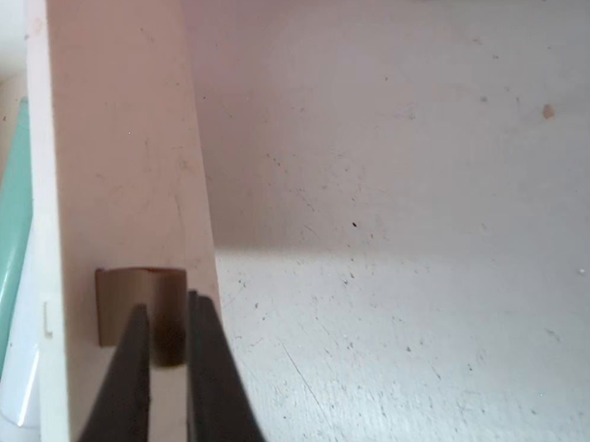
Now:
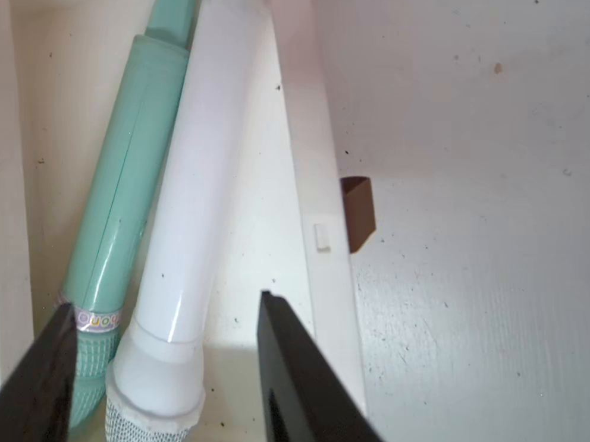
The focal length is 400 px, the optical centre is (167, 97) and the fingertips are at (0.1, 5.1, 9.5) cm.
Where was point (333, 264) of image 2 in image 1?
[53, 352]
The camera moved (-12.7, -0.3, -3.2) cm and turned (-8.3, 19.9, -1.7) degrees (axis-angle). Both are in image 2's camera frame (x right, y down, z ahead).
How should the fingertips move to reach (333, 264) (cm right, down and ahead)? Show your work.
In image 1: (53, 352)
Lens distortion: small
Without the rotation = (53, 352) rotated by (8.3, -19.9, 1.7) degrees = (-111, 307)
Shift in x = -111 - 333 = -444 px
Pixels from centre = -111 - 167 = -278 px
Depth = (focal length × move right - pixels from centre × move ahead) / shift = (400 × (-12.7) - (-278) × (-3.2)) / (-444) = (-5080 - 889.6) / (-444) = -5969.6 / (-444) = 13.4 cm
Right of the camera ≈ 5.6 cm
Down from the camera ≈ 5.2 cm
Offset = (right, down, depth) - fingertips = (5.6, 5.2, 13.4) - (0.1, 5.1, 9.5) = (5.5, 0.1, 3.9) cm
Is that point where the fingertips would close? no
